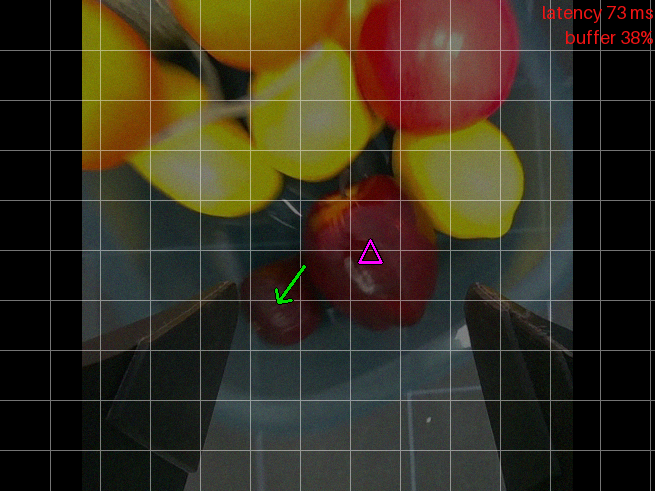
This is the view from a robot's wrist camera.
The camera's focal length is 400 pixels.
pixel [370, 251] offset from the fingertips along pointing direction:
2.0 inches
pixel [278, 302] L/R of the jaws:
Left
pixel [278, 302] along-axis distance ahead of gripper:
1.5 inches
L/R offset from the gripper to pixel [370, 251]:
Right by 0.4 inches
